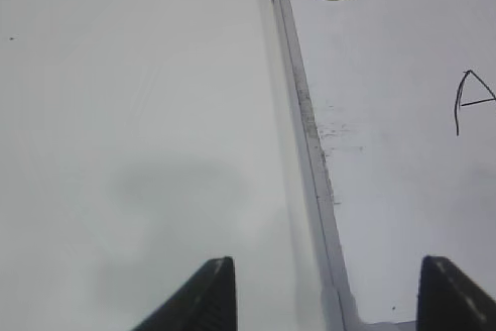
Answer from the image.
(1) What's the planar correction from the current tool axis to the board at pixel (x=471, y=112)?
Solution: Right: 12.8 centimeters, down: 4.1 centimeters.
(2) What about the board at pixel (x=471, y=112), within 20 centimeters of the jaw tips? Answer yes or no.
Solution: No.
